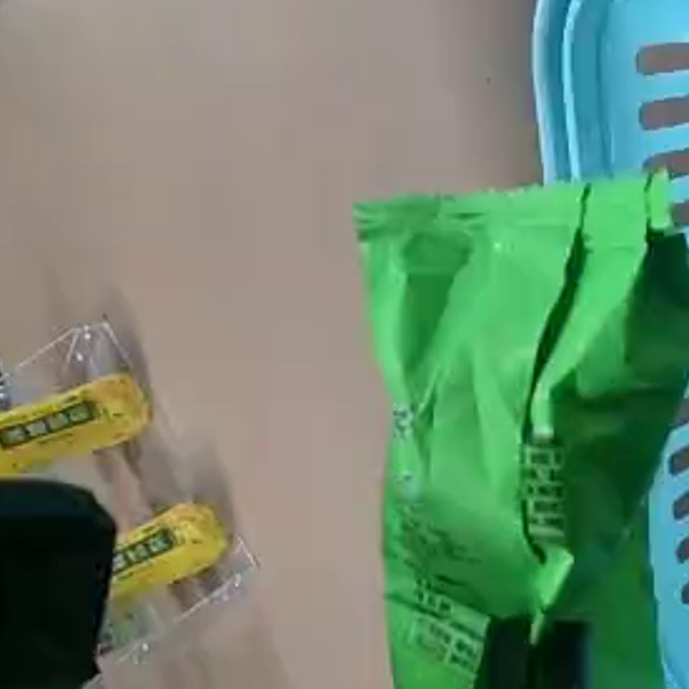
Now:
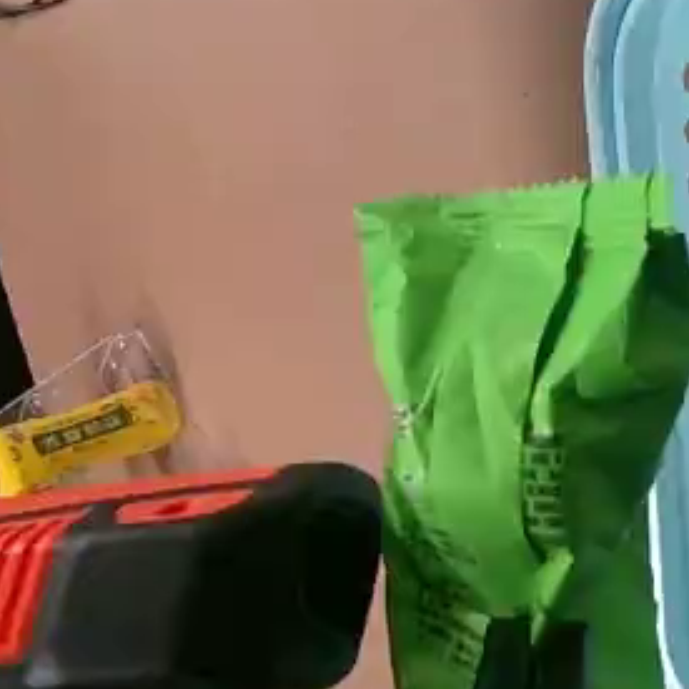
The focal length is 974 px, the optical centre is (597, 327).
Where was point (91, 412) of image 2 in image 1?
[56, 404]
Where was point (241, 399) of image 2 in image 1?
[209, 391]
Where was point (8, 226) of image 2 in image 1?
out of view
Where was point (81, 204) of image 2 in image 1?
[44, 193]
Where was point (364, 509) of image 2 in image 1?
moved
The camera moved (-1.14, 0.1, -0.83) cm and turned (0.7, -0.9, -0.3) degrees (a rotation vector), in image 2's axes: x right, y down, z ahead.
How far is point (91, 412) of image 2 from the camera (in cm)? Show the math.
Match in image 1: (56, 404)
Lens distortion: small
Without the rotation = (56, 404) rotated by (-0.7, 0.9, 0.3) degrees = (75, 413)
Shift in x = 75 - 91 = -16 px
Pixels from centre = 75 - 597 = -522 px
Depth = (focal length * move right - pixels from centre * move ahead) / shift = (974 * (-1.14) - (-522) * (-0.83)) / (-16) = (-1110.36 - 433.26) / (-16) = -1543.62 / (-16) = 96.5 cm
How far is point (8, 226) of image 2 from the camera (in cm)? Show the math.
Match in image 1: out of view, so can't triangulate
Depth by eye ~ 116.0 cm
